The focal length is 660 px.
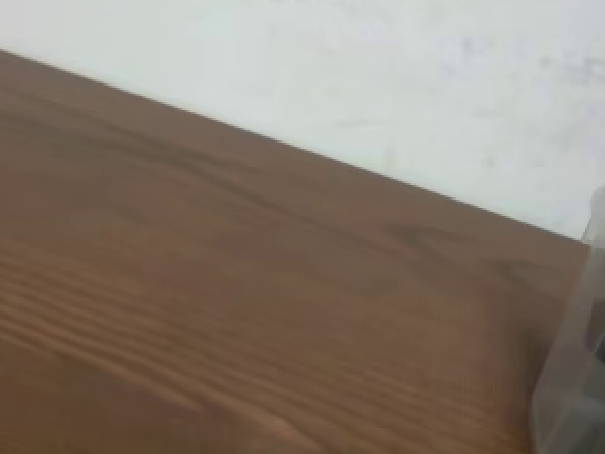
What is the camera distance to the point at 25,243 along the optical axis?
41.5 centimetres

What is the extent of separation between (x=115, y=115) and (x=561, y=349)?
42.8 cm

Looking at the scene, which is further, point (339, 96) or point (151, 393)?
point (339, 96)

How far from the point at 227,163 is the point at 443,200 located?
0.197 meters

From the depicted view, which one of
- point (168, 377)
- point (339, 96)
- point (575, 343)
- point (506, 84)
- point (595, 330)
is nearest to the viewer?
point (595, 330)

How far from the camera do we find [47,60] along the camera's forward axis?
2.190 feet

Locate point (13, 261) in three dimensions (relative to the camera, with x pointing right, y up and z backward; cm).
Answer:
(-16.5, -2.1, -39.7)

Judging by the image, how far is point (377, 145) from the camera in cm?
60.9

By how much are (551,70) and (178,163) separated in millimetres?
314

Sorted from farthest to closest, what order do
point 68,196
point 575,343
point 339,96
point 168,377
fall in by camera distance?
point 339,96, point 68,196, point 168,377, point 575,343

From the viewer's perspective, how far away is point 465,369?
396 millimetres

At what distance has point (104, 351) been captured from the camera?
349mm

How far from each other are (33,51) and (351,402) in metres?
0.497

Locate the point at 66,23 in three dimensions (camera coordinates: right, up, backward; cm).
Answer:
(-21.5, 18.6, -64.5)

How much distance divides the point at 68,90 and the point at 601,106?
467 mm

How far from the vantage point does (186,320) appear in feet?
1.257

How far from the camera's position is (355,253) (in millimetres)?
486

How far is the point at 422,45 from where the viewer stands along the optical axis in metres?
0.561

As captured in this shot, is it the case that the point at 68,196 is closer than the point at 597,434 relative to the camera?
No

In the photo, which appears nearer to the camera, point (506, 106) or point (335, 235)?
point (335, 235)

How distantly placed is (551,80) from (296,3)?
0.734 ft

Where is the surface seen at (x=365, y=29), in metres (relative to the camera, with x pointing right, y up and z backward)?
(0.055, 0.166, -0.569)

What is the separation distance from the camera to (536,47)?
0.534 m
